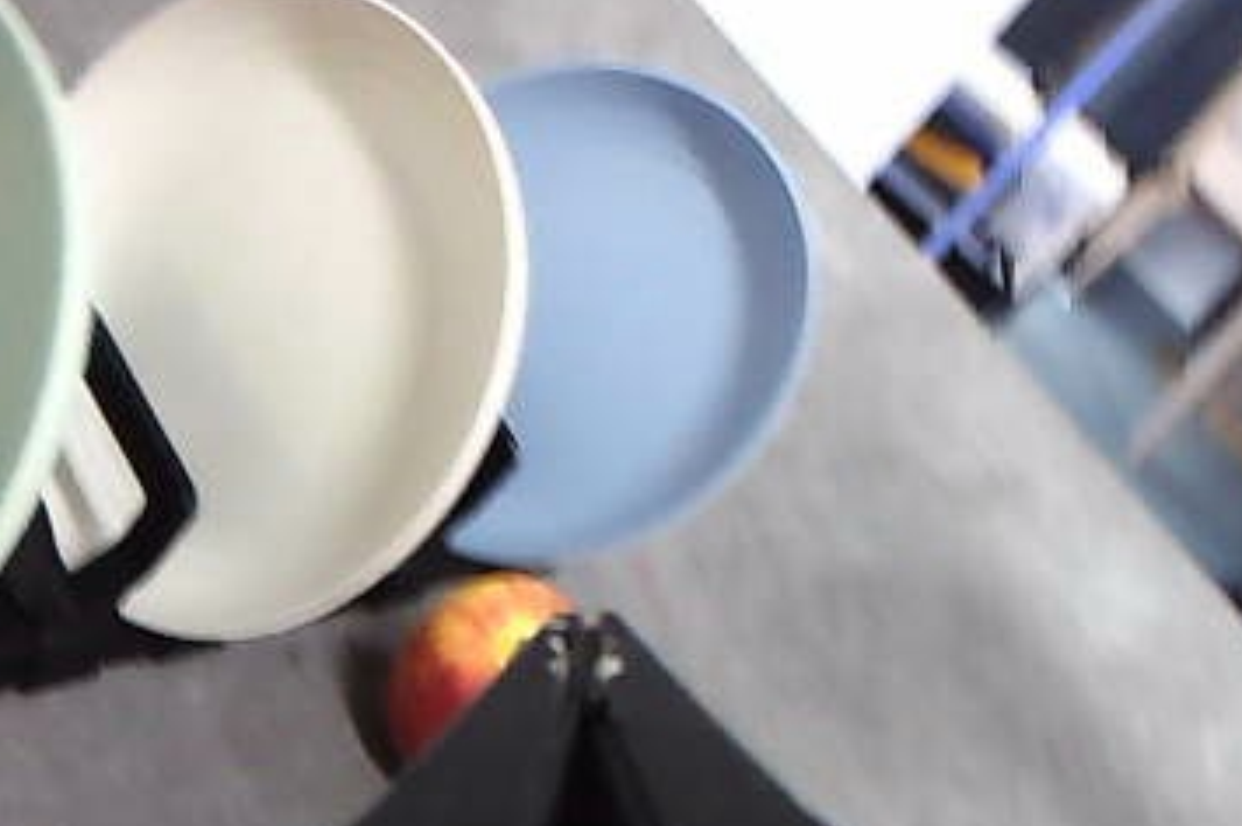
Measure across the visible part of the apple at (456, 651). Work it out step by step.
Real size ≈ 6.4 cm
Opposite edges: (388, 715), (534, 579)
Size in pixels = √((534 − 388)² + (715 − 579)²) = 200 px
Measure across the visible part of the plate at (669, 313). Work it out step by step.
Real size ≈ 17.8 cm
Opposite edges: (618, 540), (662, 77)
Size in pixels = √((662 − 618)² + (540 − 77)²) = 465 px
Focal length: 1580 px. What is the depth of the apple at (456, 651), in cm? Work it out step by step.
Depth = focal length × real size ÷ size in pixels = 1580 × 6.4 ÷ 200 = 50.6 cm
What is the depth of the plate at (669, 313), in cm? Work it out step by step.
Depth = focal length × real size ÷ size in pixels = 1580 × 17.8 ÷ 465 = 60.5 cm
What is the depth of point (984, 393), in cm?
97.2
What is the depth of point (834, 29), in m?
1.485
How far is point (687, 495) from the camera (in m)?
0.554
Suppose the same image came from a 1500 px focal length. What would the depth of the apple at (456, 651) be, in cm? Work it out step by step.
Depth = focal length × real size ÷ size in pixels = 1500 × 6.4 ÷ 200 = 48.0 cm
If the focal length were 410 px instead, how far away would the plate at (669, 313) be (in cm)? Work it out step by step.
Depth = focal length × real size ÷ size in pixels = 410 × 17.8 ÷ 465 = 15.7 cm
